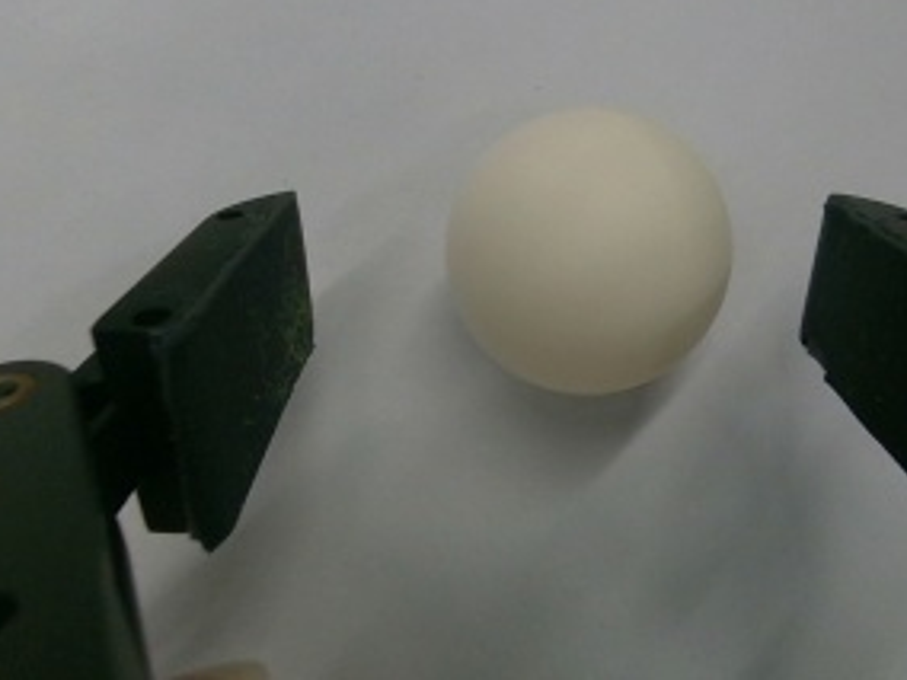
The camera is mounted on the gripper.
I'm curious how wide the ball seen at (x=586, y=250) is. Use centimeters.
About 3.7 centimeters.
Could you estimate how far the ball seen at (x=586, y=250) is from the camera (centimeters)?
8.2 centimeters from the camera.
